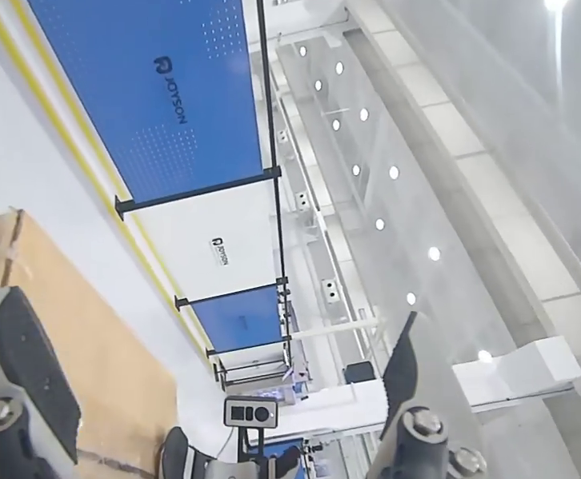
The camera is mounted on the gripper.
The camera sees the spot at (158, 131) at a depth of seven feet.
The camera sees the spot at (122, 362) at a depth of one foot.
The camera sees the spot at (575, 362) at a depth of twenty feet.
